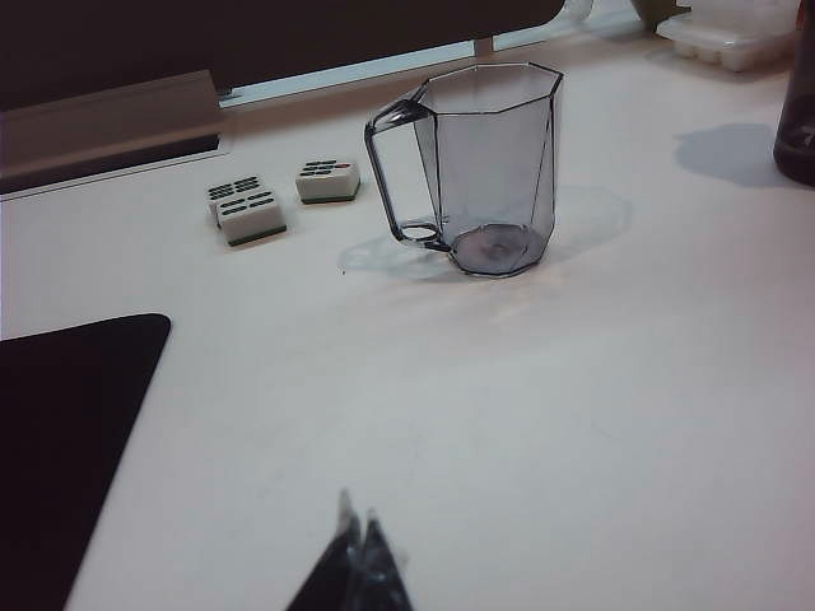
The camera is 20.3 cm above the table.
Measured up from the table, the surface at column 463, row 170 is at 7.1 cm.
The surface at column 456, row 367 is 0.0 cm above the table.
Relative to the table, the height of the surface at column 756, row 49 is 2.8 cm.
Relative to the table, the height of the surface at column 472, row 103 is 8.7 cm.
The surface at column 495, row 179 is 6.5 cm above the table.
